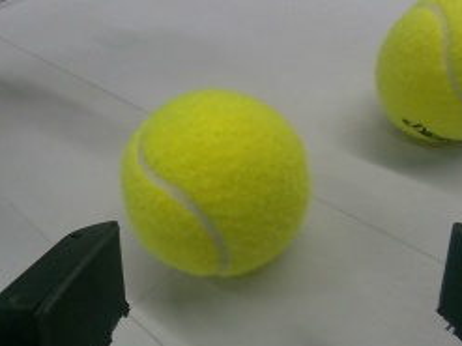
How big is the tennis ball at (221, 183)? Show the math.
Real size ≈ 6.1 cm
Edge pixels: (122, 183), (307, 183)
Apparent size = 307 - 122 = 185 px
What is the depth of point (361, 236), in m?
0.170
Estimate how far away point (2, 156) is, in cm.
22.7
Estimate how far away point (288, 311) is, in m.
0.150
